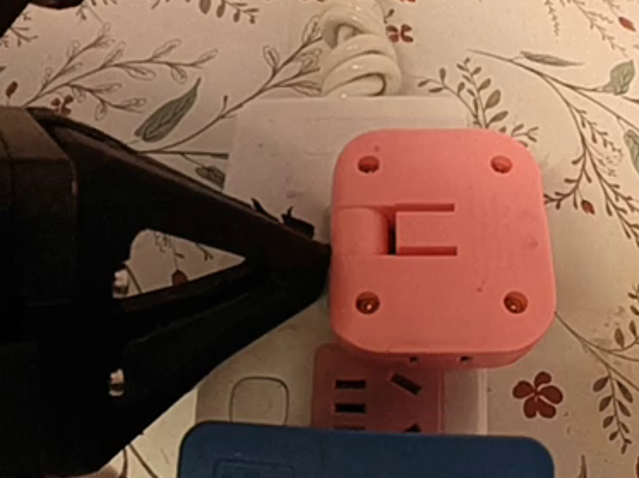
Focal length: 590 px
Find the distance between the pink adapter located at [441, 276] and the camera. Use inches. 5.4
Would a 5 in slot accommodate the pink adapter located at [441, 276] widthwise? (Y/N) Y
